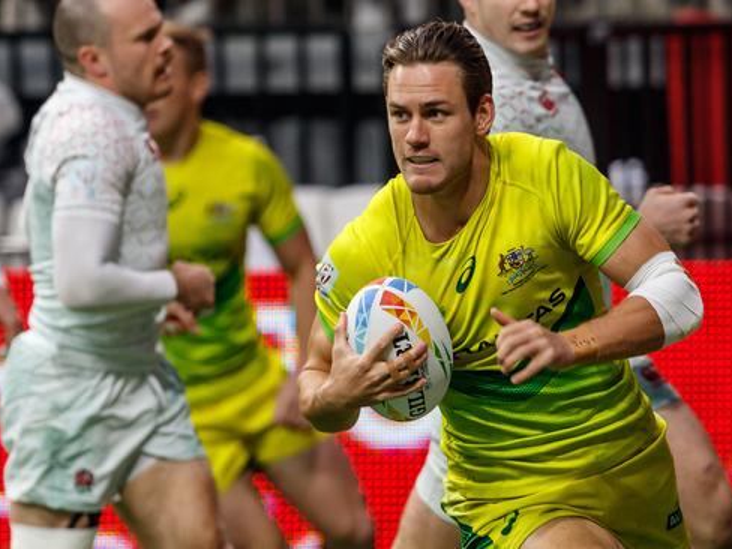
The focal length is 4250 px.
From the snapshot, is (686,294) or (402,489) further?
(402,489)

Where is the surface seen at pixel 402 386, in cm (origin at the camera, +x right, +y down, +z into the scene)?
(9, 27, 1021)

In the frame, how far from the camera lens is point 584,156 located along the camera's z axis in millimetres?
12993

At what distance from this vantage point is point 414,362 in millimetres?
10109

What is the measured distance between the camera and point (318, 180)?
77.0ft

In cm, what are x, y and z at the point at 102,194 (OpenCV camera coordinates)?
(-76, -23, 1221)

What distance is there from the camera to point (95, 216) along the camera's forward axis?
12.2 meters

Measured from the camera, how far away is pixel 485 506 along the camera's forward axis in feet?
36.5

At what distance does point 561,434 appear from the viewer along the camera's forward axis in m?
10.9

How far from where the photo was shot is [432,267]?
10.7 m

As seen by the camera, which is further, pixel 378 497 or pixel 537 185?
pixel 378 497

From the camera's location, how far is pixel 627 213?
34.8 ft

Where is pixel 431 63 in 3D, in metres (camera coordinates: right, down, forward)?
(0.16, -0.53, 10.61)

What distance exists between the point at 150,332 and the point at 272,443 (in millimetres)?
2541

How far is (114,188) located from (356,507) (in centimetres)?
342

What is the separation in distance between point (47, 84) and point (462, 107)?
13.1 meters

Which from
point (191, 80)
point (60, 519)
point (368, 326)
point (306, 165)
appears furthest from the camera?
point (306, 165)

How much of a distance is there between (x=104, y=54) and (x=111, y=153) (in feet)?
1.97

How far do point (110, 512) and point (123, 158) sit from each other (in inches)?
203

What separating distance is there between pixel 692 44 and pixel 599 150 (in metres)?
1.89

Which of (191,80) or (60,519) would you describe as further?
(191,80)

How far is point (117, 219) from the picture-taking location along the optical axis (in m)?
12.3

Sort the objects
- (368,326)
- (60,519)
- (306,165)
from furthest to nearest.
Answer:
(306,165) → (60,519) → (368,326)
